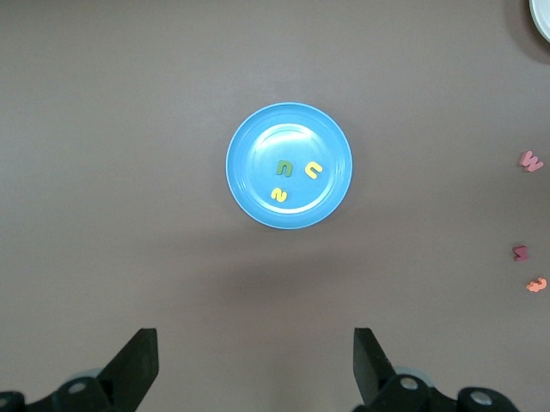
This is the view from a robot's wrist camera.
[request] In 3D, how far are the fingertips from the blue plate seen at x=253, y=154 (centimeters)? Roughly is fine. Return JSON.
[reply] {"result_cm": 40}
